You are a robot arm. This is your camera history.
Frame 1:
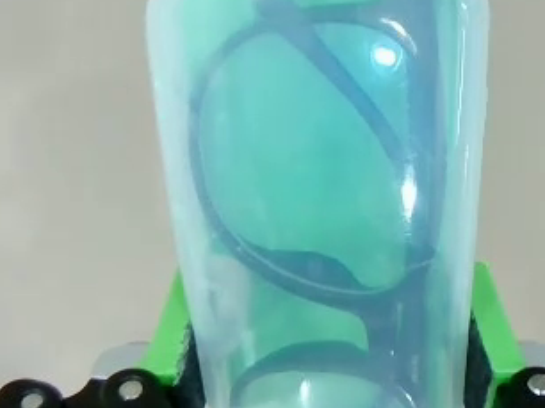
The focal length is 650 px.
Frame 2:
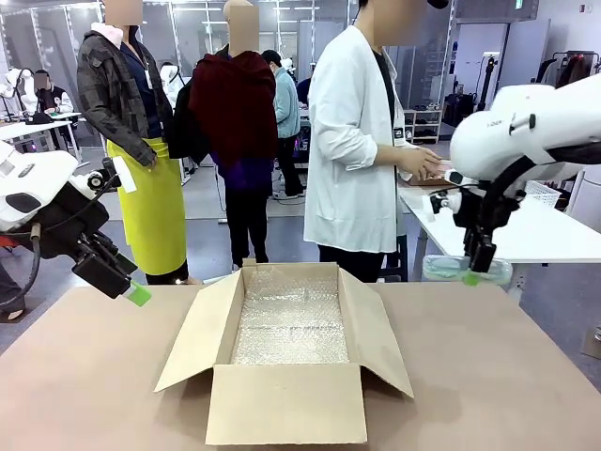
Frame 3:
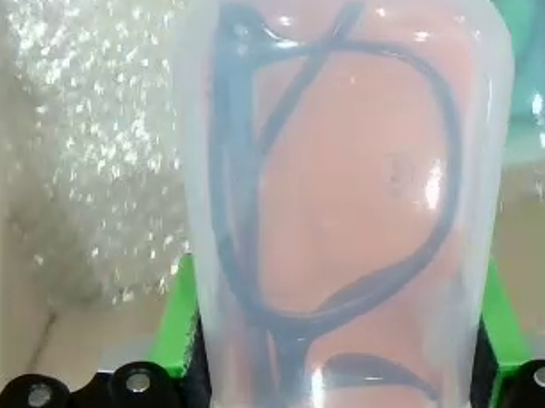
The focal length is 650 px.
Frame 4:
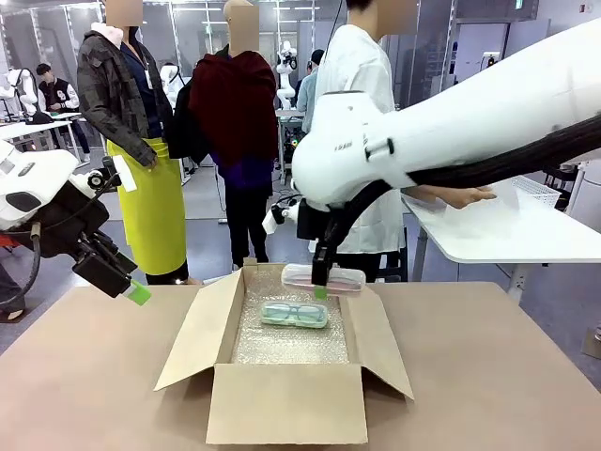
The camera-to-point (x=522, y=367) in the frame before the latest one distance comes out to 10.3 cm.
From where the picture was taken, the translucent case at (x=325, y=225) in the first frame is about 11.7 cm away.
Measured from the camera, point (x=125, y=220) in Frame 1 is 35.5 cm away.
